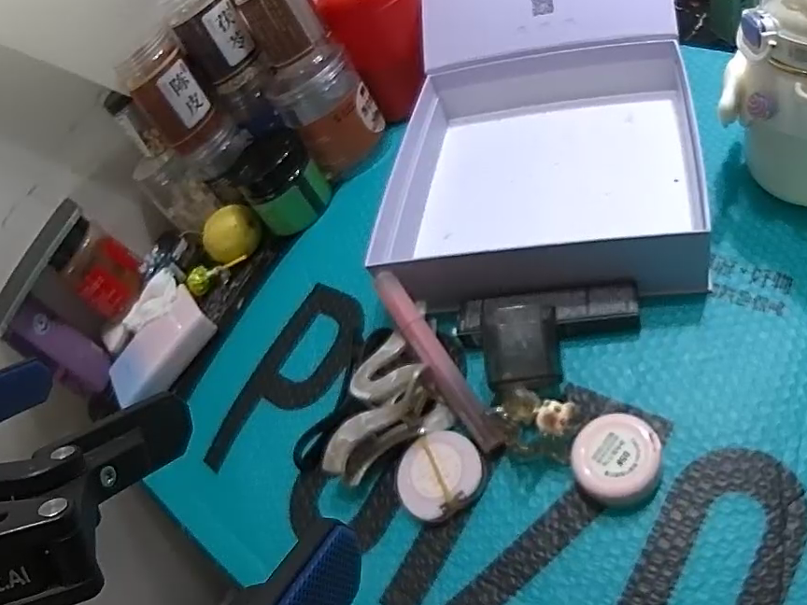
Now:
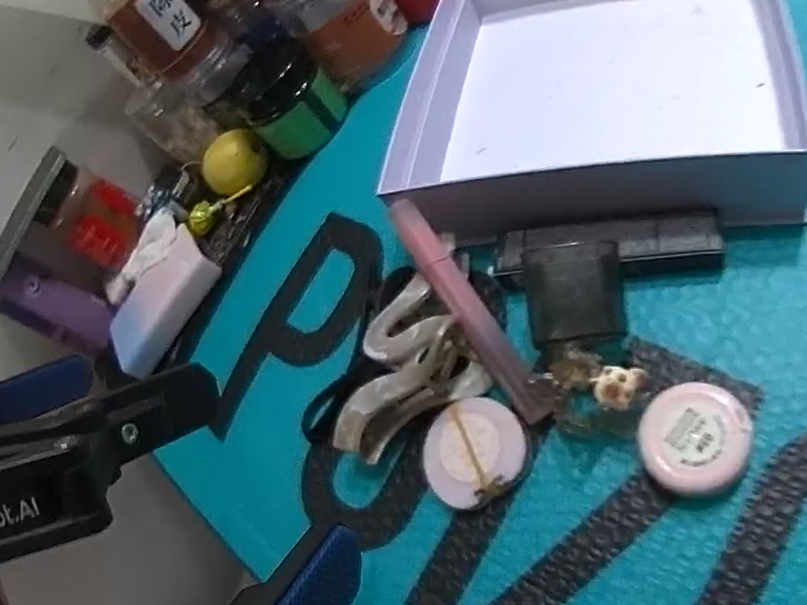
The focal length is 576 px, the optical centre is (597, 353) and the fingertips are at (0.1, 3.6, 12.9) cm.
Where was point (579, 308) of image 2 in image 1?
[525, 358]
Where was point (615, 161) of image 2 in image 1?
[554, 243]
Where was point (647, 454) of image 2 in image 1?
[578, 469]
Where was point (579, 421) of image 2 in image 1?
[525, 446]
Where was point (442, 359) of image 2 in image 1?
[415, 400]
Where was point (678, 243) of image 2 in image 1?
[604, 308]
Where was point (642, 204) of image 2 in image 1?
[575, 278]
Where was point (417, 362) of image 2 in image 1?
[395, 402]
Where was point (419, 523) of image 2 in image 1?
[392, 535]
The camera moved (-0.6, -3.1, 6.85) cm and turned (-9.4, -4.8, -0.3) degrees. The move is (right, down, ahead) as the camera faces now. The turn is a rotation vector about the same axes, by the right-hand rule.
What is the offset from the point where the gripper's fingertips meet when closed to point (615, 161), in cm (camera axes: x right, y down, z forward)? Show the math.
Match in image 1: (554, 243)
Lens distortion: too large to triangulate
Estimated depth ≈ 25.0 cm
Right of the camera ≈ 0.8 cm
Down from the camera ≈ -8.7 cm
Offset = (right, down, depth) − fingertips = (0.8, -8.7, 25.0) − (0.1, 3.6, 12.9) = (0.7, -12.3, 12.1) cm
Between the fingers? no
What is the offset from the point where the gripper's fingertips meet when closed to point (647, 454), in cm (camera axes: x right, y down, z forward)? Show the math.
Match in image 1: (578, 469)
Lens distortion: small
Without the rotation = (578, 469) rotated by (9.4, 4.8, 0.3) degrees = (626, 373)
Parallax in y = 373 − 454 = -81 px
Pixels from centre = 373 − 353 = 20 px
Depth = (focal length × move down − pixels from centre × move ahead) ÷ parallax = (576 × (-3.1) − 20 × 6.85) ÷ (-81) = (-1785.6 − 137) ÷ (-81) = -1922.6 ÷ (-81) = 23.7 cm
Right of the camera = (x − centre x) × depth ÷ focal length = (647 − 597) × 23.7 ÷ 576 = 2.1 cm
Down from the camera = (y − centre y) × depth ÷ focal length = (454 − 353) × 23.7 ÷ 576 = 4.2 cm
Offset = (right, down, depth) − fingertips = (2.1, 4.2, 23.7) − (0.1, 3.6, 12.9) = (2.0, 0.6, 10.8) cm
Between the fingers? no
